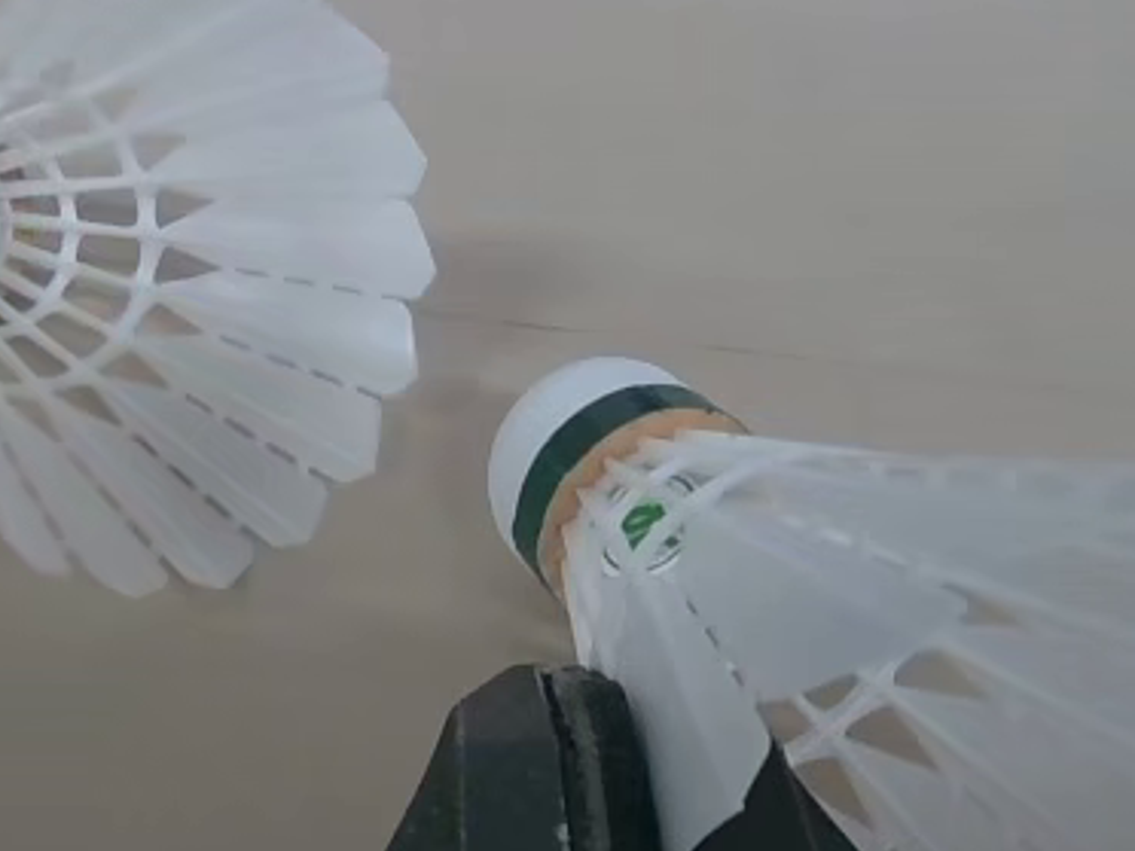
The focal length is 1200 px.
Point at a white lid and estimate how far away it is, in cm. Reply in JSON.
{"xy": [584, 382], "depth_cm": 12.5}
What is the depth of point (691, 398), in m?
0.12
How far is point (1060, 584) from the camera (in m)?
0.09
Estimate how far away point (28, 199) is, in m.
0.14
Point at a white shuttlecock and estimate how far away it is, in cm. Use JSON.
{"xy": [144, 251], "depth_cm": 14.1}
